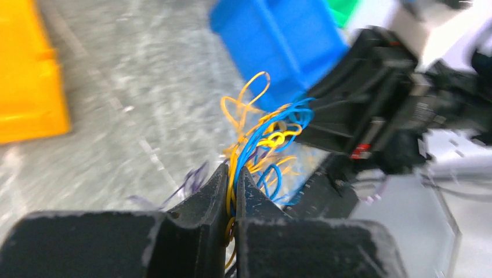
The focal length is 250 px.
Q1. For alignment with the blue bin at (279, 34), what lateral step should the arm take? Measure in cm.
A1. 4.8 cm right

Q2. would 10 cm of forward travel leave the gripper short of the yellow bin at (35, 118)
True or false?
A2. false

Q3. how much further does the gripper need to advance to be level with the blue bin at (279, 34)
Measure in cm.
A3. 23.3 cm

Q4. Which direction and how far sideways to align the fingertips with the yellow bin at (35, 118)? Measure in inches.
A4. 7.2 in left

